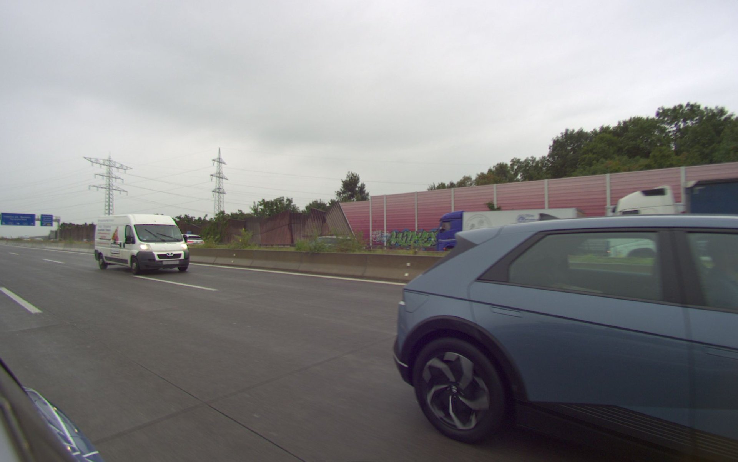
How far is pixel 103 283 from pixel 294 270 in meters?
6.53

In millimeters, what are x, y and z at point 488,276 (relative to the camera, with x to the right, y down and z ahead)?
(829, 302, 2532)

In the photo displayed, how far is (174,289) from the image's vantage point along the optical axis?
35.9 ft

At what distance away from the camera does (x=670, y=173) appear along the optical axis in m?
24.0

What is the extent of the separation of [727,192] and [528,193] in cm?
1429

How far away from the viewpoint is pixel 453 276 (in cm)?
380

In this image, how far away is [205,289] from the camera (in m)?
10.8

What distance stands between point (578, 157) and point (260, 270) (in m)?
55.8

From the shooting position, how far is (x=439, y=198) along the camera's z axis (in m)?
35.4

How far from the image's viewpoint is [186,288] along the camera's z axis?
1110 centimetres

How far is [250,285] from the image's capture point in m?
11.6

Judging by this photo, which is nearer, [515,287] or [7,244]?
[515,287]

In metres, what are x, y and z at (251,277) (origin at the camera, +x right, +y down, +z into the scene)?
(-4.05, 1.69, 13.95)

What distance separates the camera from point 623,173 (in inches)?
1011

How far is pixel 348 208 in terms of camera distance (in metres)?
43.5

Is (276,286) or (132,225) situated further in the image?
(132,225)

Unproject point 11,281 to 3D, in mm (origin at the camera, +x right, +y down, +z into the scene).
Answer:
(-12582, 1791, 13726)

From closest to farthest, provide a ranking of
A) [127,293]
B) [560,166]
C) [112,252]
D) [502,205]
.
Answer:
1. [127,293]
2. [112,252]
3. [502,205]
4. [560,166]

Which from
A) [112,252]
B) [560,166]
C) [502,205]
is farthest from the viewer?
[560,166]

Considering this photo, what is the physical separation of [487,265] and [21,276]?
19.4 meters

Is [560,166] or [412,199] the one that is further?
[560,166]

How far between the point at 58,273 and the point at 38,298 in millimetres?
8481

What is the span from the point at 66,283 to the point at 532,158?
65.4 m
